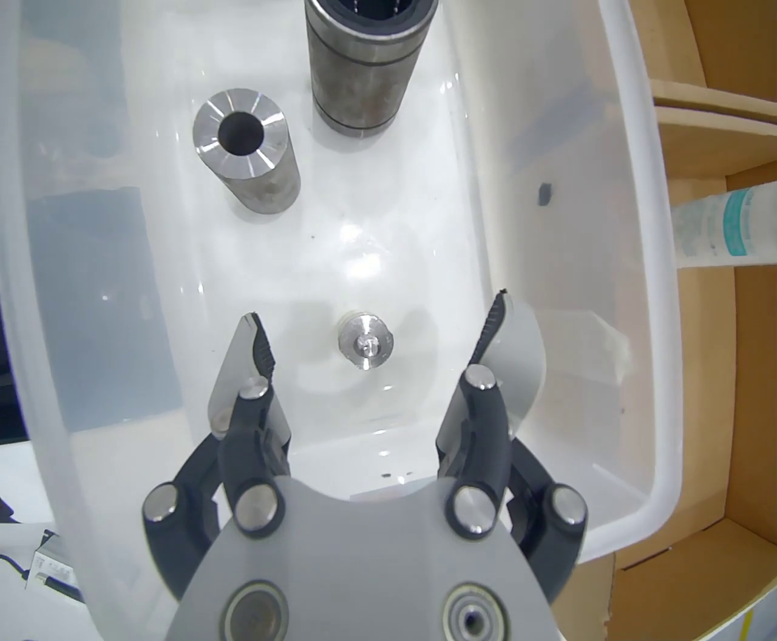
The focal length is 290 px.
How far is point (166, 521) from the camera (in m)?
0.064
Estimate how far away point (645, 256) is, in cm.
9.1
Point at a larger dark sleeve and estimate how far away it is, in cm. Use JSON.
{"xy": [364, 60], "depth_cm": 11.0}
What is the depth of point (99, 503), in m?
0.161
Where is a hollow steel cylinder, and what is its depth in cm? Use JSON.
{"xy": [247, 158], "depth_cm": 11.5}
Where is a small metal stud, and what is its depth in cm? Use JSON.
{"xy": [367, 345], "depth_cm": 12.4}
